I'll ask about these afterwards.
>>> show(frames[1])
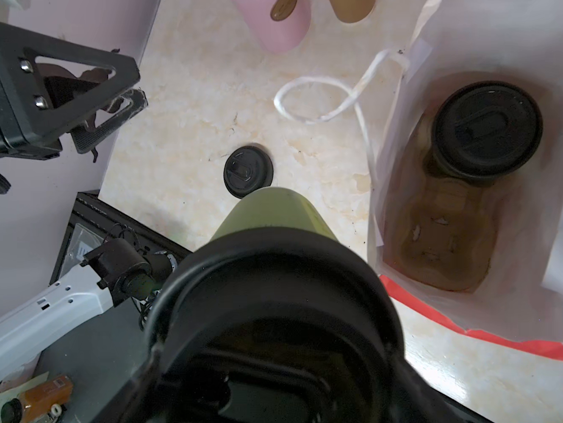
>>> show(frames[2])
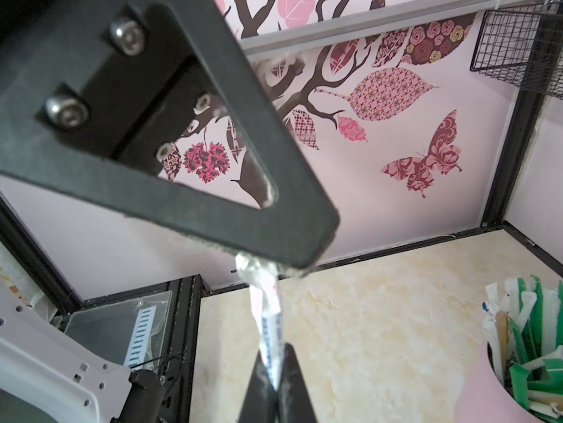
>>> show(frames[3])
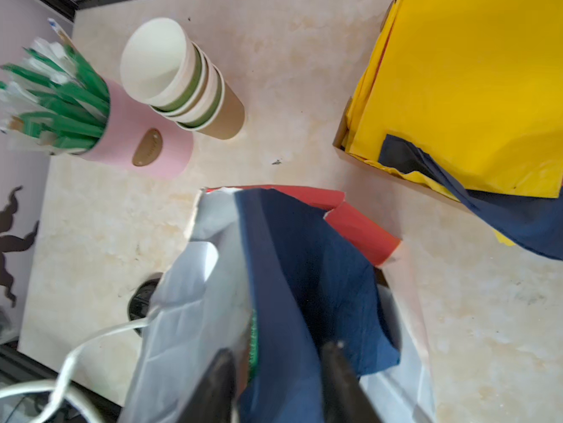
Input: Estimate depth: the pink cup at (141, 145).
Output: 38.8 centimeters or so.
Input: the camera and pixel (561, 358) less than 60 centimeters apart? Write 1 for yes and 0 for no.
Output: 1
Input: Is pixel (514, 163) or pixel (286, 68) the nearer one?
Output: The closer one is pixel (514, 163).
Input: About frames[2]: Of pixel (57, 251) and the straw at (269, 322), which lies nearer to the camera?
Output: It looks like the straw at (269, 322) is nearer.
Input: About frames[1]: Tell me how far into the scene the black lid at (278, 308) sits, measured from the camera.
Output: Close to 7.6 centimeters.
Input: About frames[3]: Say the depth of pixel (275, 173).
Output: 42.3 centimeters or so.
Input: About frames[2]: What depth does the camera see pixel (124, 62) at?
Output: The camera is 6.5 centimeters from pixel (124, 62).
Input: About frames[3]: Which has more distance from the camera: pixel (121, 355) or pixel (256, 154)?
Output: It would be pixel (121, 355).
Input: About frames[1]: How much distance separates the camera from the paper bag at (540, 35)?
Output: About 21.8 centimeters.
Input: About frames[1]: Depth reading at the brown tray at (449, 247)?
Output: Approximately 36.9 centimeters.
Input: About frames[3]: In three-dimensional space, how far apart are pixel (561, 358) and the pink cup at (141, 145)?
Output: About 53.5 centimeters apart.
